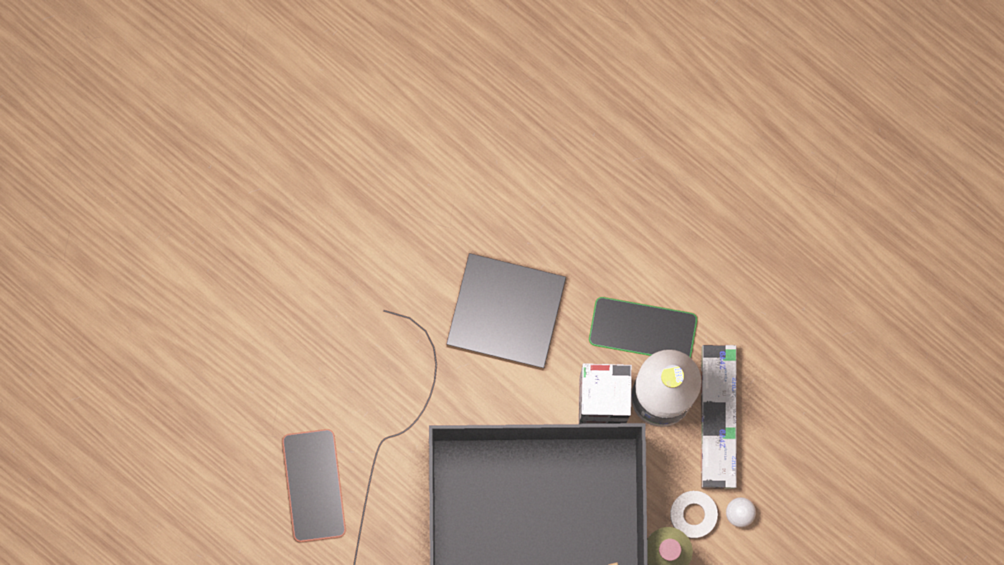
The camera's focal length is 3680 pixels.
**Not the pixel distance, the real one: how far is the ball located at [741, 512] from the phone located at [641, 328]?**
It's about 0.31 m.

**Estimate, in the real 3D scene, the distance from pixel [584, 454] to pixel [455, 552].**
Straight line: 0.23 m.

**So how far away from us is pixel [759, 317] in this picture?**
The camera is 5.33 m from pixel [759, 317].

